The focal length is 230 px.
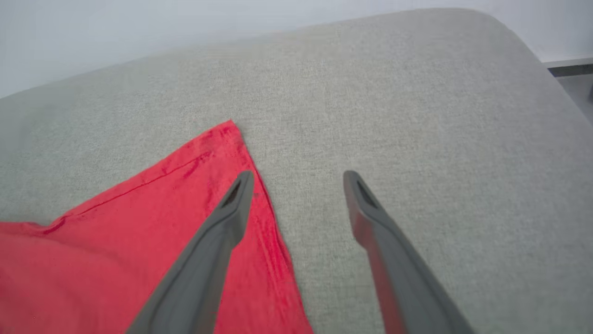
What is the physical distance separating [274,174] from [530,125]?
24.8 cm

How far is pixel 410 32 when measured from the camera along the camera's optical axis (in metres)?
0.30

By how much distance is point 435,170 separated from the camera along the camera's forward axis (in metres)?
0.20

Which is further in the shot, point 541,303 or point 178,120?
point 178,120

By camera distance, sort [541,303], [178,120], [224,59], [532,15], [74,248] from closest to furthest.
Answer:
[541,303]
[74,248]
[178,120]
[224,59]
[532,15]

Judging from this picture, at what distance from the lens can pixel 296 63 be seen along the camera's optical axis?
29.5cm

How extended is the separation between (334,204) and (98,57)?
2.405 feet

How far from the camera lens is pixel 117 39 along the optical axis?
532 mm

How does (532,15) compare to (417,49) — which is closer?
(417,49)

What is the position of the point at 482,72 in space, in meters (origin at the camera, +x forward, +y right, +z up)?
(0.247, 0.210, 0.102)

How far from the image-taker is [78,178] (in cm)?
25.3

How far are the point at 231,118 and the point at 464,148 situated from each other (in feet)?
0.77

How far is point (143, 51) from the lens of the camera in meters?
0.56

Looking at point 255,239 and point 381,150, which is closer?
point 255,239

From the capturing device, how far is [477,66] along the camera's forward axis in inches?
9.93

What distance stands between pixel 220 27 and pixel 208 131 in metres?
0.39

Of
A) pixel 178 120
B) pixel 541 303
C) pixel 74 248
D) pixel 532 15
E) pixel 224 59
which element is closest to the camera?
pixel 541 303

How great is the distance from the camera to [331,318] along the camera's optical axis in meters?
0.16

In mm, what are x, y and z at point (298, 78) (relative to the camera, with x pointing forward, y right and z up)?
(278, 3, 105)

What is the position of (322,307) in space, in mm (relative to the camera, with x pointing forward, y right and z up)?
(161, 19, -104)

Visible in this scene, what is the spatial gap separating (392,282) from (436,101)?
22.8 centimetres

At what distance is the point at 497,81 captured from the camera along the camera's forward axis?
23.7 cm

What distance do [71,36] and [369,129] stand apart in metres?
0.74
